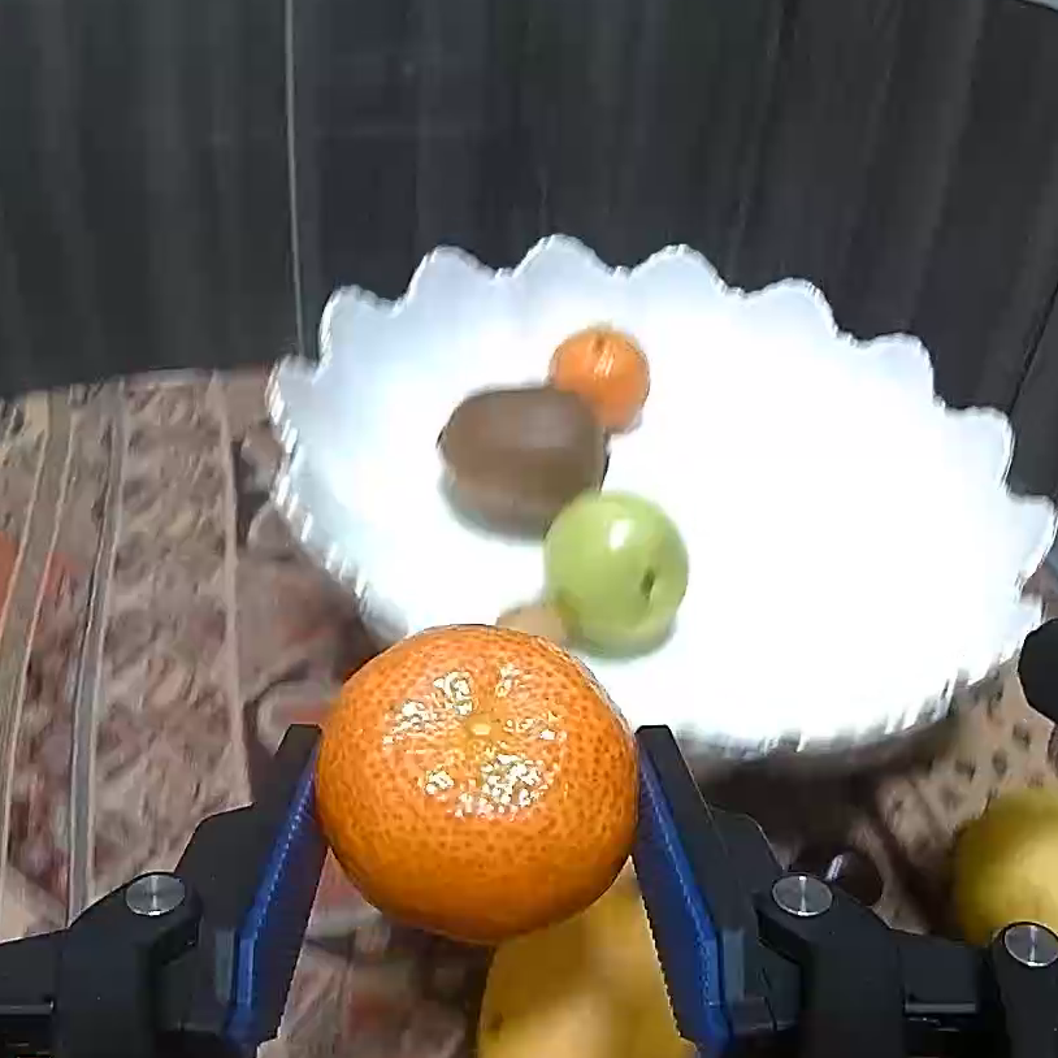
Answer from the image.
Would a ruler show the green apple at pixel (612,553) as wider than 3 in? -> No
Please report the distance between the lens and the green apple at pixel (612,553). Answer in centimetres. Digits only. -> 23.9
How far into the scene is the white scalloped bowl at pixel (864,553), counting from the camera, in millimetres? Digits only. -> 298
